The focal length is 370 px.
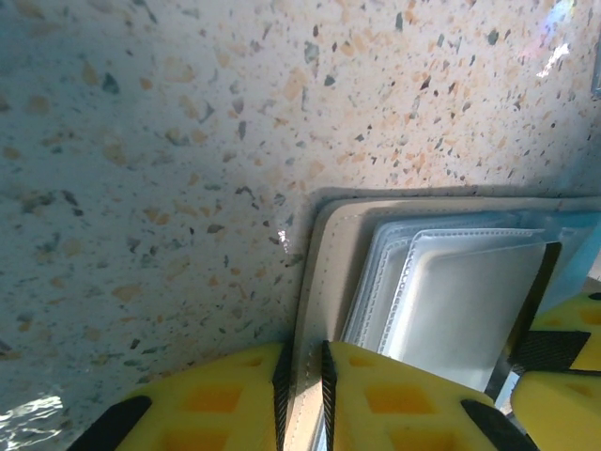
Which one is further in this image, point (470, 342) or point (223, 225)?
point (470, 342)

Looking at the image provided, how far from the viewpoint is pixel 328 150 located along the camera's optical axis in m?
0.07

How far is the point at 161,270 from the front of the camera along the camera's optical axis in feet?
0.21

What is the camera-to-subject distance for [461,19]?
0.08 meters

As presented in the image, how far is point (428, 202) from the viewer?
0.309 ft

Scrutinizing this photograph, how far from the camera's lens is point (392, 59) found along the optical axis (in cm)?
7.3

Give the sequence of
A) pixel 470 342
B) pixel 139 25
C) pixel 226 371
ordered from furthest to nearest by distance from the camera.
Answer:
pixel 470 342 → pixel 226 371 → pixel 139 25

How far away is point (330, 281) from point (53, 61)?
6.5 cm

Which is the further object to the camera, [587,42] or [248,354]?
[587,42]

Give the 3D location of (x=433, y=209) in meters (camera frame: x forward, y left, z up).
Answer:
(0.097, -0.035, 0.004)

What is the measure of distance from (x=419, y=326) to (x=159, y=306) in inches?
2.96

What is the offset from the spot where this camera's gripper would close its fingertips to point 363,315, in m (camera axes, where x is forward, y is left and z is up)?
(0.002, -0.015, 0.011)

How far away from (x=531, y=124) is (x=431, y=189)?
4.3 cm

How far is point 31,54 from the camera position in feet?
0.15

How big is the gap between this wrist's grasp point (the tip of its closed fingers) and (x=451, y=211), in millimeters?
56

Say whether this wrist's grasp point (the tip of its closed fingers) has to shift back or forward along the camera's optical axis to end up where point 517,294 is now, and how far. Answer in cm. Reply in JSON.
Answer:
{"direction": "forward", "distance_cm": 4.9}

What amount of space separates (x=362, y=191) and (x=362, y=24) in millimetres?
34

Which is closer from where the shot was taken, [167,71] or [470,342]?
[167,71]

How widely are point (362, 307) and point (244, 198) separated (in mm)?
45

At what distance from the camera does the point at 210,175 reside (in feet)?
0.21

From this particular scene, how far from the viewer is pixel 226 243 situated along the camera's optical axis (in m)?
0.07

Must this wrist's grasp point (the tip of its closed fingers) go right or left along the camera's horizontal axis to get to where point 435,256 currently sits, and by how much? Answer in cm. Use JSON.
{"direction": "right", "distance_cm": 3.6}

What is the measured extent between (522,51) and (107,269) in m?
0.11

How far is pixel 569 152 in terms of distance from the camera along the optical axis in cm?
12.9

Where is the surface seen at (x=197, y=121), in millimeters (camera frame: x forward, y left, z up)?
(58, 16, 17)

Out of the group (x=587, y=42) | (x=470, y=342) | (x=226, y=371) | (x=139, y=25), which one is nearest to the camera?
(x=139, y=25)

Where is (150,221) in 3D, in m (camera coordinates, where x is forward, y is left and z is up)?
(0.061, 0.025, 0.001)
